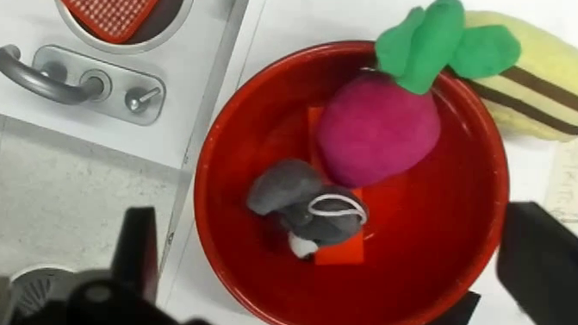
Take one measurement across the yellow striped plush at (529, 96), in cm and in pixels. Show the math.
Physical size ≈ 5.5 cm
Opposite edges: (522, 134), (542, 30)
Size in the image = √((542 - 522)² + (134 - 30)²) = 106 px
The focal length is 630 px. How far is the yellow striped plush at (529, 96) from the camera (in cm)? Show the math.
Distance = focal length × physical size / size in the image = 630 × 5.5 / 106 = 32.7 cm
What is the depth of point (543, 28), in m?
0.36
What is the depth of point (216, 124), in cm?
31.8
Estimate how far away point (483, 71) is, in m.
0.30
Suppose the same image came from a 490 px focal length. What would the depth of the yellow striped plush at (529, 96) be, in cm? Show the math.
Distance = focal length × physical size / size in the image = 490 × 5.5 / 106 = 25.4 cm
